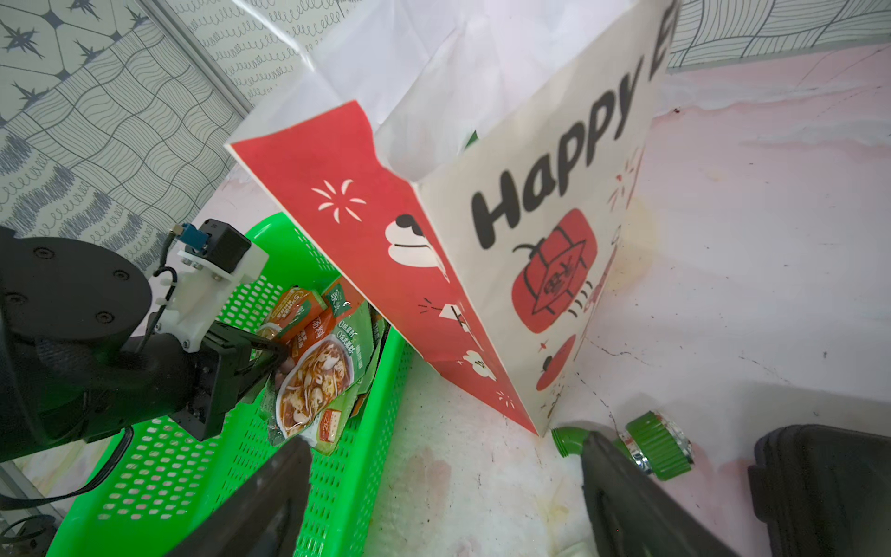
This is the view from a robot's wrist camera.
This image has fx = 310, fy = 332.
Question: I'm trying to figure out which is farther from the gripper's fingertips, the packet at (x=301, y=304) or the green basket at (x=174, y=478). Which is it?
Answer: The green basket.

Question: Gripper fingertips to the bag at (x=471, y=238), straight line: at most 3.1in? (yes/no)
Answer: Yes.

